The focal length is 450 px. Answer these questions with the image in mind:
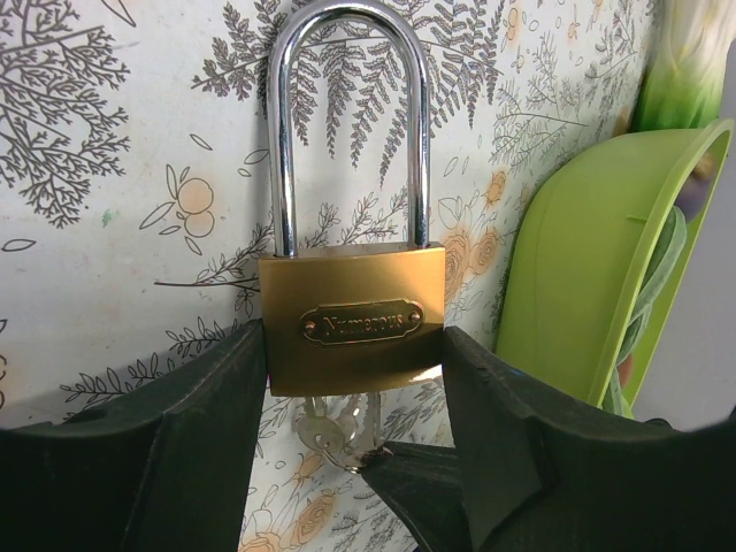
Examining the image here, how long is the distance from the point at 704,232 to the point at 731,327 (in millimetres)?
107

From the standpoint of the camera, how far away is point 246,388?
0.122 m

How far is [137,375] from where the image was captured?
0.403 feet

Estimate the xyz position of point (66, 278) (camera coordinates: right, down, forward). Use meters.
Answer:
(-0.067, 0.000, 0.102)

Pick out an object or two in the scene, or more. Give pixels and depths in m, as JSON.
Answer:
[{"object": "keys", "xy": [334, 431], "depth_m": 0.168}, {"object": "tall silver shackle", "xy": [352, 104], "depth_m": 0.151}, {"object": "brass padlock", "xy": [357, 322], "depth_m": 0.135}]

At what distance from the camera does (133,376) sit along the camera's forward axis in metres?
0.122

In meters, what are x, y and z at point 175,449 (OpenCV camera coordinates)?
(-0.031, 0.029, 0.076)

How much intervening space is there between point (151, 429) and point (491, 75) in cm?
20.9

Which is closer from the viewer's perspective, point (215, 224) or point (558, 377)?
point (215, 224)

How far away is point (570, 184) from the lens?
0.276 metres

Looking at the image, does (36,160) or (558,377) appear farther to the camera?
(558,377)

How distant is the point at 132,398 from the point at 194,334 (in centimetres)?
4.8

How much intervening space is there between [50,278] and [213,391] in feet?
0.148

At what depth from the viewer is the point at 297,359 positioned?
0.136 metres

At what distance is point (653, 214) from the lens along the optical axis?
0.225m

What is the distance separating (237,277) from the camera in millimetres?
138

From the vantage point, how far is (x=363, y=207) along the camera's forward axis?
0.172 meters

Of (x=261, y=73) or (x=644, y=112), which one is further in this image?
(x=644, y=112)
